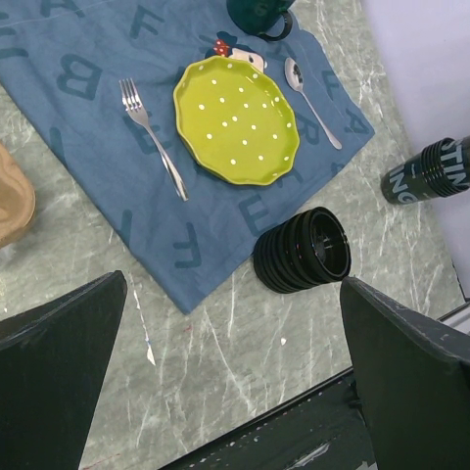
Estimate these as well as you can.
<question>To center the gripper on the cloth near (59, 54), go left or right?</question>
<answer>The answer is left.</answer>
<question>What is the remaining forward travel for the fingers to reach the yellow plate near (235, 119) (centimeters)?</question>
<answer>Estimated 39.7 centimeters.</answer>
<question>Should the TCP slide left or right to align with the fork?</question>
<answer>The answer is left.</answer>
